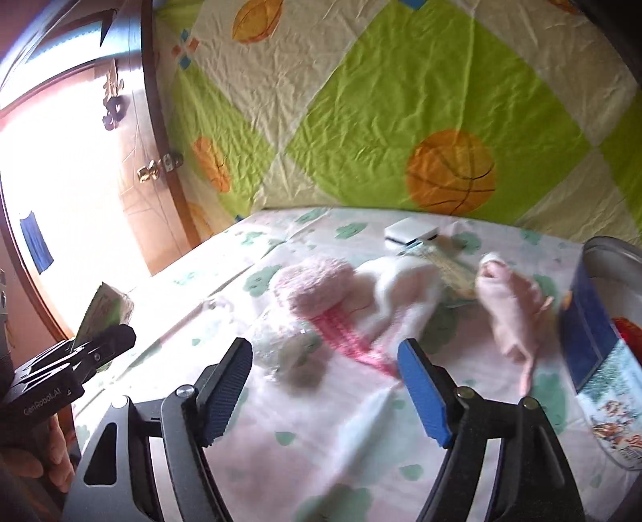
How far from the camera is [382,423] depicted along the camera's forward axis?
0.453 feet

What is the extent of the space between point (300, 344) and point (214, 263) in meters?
0.268

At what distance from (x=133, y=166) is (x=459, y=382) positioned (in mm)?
1104

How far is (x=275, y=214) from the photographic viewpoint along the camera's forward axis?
55.2cm

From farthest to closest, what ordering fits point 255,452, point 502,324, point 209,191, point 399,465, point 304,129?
point 209,191, point 304,129, point 502,324, point 255,452, point 399,465

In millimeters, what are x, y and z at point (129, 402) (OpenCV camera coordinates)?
(-71, 46, 60)

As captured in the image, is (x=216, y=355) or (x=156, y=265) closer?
(x=216, y=355)

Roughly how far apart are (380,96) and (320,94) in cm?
10.5

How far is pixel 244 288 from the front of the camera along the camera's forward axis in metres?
0.300

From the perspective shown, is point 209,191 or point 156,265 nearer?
point 209,191

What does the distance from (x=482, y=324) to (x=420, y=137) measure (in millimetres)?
270

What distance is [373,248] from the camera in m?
0.336

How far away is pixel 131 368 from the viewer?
20.6 cm

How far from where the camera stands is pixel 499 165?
26.1 cm

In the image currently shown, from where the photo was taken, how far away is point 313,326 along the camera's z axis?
0.677ft

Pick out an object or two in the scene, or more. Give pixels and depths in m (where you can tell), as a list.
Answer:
- round blue tin (598,341)
- white cloth (397,288): 0.186 m
- small white box (409,232): 0.301 m
- fluffy pink sock (317,288): 0.198 m
- clear plastic bag (281,349)
- pale pink garment (510,304): 0.145 m

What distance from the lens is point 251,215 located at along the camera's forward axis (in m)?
0.577

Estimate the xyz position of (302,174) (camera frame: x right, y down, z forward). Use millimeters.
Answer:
(-42, -199, 451)
